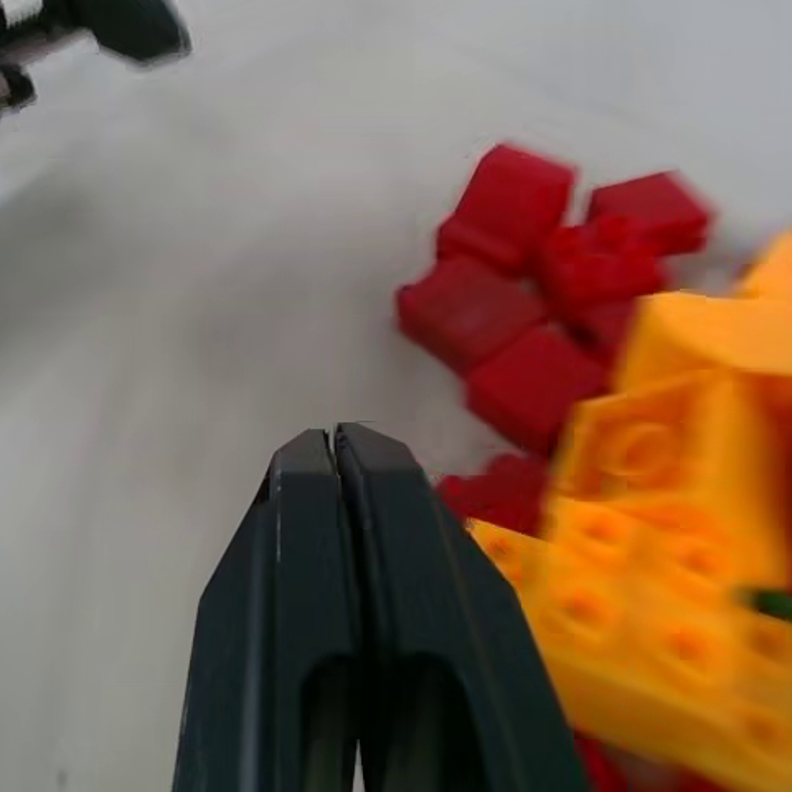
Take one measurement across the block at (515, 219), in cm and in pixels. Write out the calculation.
Actual size ≈ 3.1 cm
Edges: (465, 189), (544, 237)
Size in the image = √((544 − 465)² + (237 − 189)²) = 92 px
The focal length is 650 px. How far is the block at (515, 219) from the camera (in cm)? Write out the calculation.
Distance = focal length × actual size / size in the image = 650 × 3.1 / 92 = 21.9 cm
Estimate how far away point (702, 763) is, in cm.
9.4
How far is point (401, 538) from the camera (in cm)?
6.7
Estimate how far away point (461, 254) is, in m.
0.217
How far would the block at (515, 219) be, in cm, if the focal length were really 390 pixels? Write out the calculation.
Distance = focal length × actual size / size in the image = 390 × 3.1 / 92 = 13.1 cm
